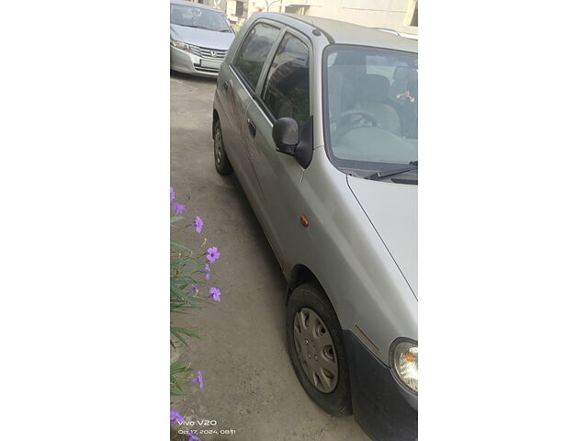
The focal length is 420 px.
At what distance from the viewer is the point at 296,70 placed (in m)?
2.04

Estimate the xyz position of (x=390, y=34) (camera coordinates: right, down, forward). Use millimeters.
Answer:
(391, -751, 1689)

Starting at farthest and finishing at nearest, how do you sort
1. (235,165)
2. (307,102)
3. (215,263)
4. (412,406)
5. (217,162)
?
1. (217,162)
2. (235,165)
3. (215,263)
4. (307,102)
5. (412,406)

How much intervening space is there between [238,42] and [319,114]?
4.96ft

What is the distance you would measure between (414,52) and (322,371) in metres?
1.27

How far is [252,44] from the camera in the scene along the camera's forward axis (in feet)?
8.87

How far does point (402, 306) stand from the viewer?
1.19 metres

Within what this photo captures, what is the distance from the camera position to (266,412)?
1549 mm

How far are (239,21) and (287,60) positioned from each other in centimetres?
47

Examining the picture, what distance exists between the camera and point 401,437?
1.23 meters

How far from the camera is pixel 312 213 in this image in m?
1.60

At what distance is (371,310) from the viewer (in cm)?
127

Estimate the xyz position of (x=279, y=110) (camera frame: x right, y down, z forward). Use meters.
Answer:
(-0.07, -0.54, 2.07)

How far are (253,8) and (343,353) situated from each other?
4.90 feet

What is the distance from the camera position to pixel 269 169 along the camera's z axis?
2.03m

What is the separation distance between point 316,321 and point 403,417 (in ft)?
1.64

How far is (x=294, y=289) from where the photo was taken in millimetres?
1785

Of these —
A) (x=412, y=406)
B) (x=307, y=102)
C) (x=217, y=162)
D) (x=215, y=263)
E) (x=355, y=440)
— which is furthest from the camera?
(x=217, y=162)

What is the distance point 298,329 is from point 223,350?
32cm

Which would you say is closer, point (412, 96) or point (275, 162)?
point (412, 96)

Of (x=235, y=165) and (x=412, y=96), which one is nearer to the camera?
(x=412, y=96)

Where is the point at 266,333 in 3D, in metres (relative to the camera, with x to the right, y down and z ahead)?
(-0.12, 0.51, 1.90)

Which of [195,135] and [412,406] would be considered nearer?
[412,406]
